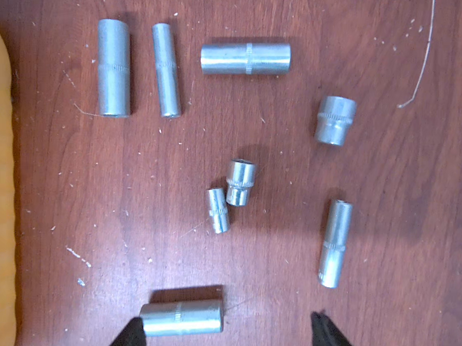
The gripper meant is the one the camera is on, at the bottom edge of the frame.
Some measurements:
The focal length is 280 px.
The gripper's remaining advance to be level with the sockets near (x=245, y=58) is 9.4 cm.
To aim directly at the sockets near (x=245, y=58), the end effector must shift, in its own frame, up.
